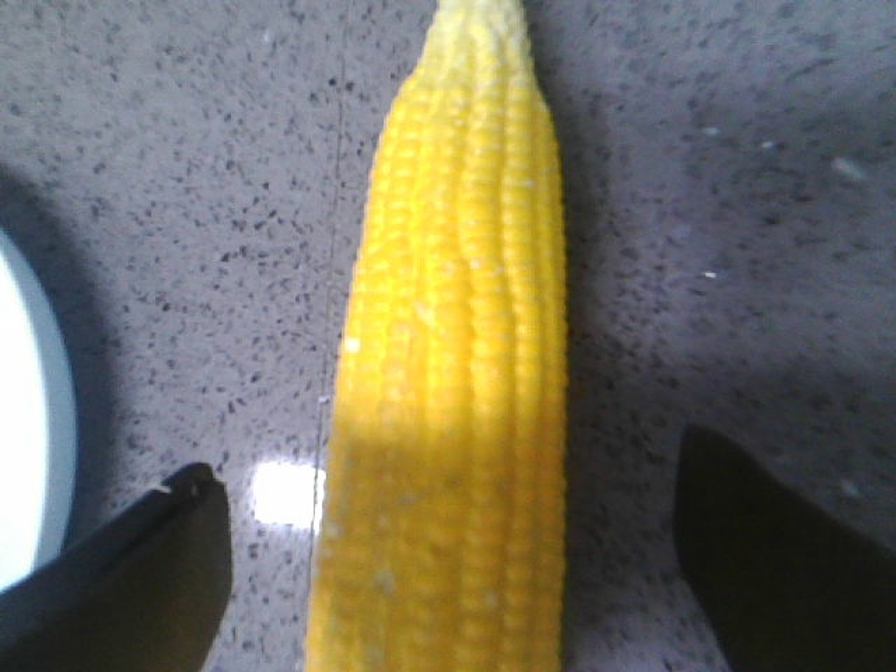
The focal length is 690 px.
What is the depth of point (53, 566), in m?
0.08
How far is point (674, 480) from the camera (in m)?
0.16
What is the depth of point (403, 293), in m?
0.13
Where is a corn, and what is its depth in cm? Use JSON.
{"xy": [440, 552], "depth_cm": 12.4}
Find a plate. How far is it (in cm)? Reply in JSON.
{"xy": [35, 377], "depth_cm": 18.1}
